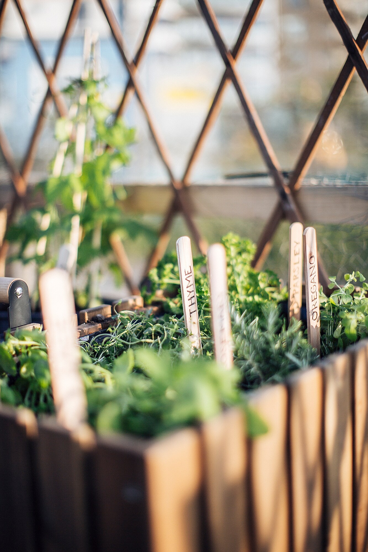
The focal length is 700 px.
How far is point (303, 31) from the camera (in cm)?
100.4
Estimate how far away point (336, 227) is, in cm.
89.2
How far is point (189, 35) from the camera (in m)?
1.114
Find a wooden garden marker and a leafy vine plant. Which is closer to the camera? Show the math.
Wooden garden marker: at (62, 347), depth ≈ 48.4 cm
Leafy vine plant: at (82, 194), depth ≈ 109.1 cm
Comparison: 48.4 < 109.1
Closer to the camera: wooden garden marker
